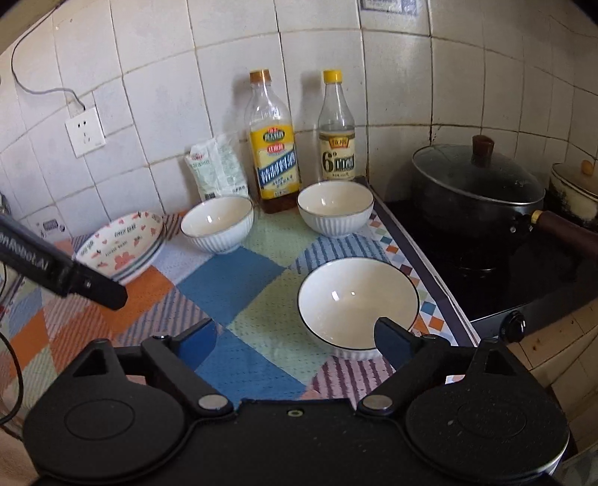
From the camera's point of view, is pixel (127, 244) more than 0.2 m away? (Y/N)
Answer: Y
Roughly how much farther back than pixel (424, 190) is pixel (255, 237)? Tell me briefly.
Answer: The front-to-back separation from pixel (424, 190) back to pixel (255, 237) is 0.074 m.
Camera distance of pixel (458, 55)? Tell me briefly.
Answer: Pixel (458, 55) lies at roughly 0.377 m from the camera.
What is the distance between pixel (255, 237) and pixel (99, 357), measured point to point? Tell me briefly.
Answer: The distance from pixel (255, 237) to pixel (99, 357) is 0.384 m.
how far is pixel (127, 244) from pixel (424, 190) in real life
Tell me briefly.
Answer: distance from pixel (424, 190) to pixel (127, 244) is roughly 0.522 m
